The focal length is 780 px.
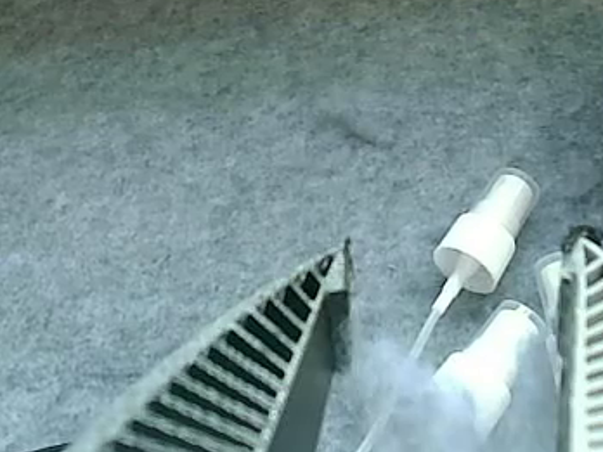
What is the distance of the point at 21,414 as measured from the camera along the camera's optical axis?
0.280 metres

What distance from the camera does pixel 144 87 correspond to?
0.369m

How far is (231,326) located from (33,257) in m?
0.230

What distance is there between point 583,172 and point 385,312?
0.089m

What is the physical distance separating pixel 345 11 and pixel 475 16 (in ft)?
0.207

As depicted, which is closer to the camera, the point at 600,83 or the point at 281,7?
the point at 600,83

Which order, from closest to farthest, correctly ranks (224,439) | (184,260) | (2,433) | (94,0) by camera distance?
1. (224,439)
2. (2,433)
3. (184,260)
4. (94,0)

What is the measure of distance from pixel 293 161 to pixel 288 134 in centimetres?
1.6

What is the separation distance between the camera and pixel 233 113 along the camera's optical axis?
13.52 inches

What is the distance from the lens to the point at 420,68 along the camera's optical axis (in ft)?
1.085

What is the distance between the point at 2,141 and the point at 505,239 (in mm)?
238

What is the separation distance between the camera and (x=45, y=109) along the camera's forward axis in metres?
0.376

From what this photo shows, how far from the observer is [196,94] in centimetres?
35.7

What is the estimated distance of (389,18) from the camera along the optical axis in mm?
356

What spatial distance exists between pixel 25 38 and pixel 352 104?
0.631 ft

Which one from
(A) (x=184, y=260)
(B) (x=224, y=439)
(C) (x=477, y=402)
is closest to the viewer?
(B) (x=224, y=439)

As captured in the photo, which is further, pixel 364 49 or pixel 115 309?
pixel 364 49

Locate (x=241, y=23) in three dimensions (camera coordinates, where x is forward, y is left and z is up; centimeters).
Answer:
(38.0, 2.9, 9.9)

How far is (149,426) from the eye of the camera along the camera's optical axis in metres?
0.096

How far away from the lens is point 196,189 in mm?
322

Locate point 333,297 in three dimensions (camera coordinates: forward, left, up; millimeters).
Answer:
(126, -5, -11)

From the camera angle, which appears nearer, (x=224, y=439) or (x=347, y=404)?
(x=224, y=439)

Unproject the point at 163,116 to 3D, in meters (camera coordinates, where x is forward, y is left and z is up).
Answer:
(0.353, 0.061, 0.049)
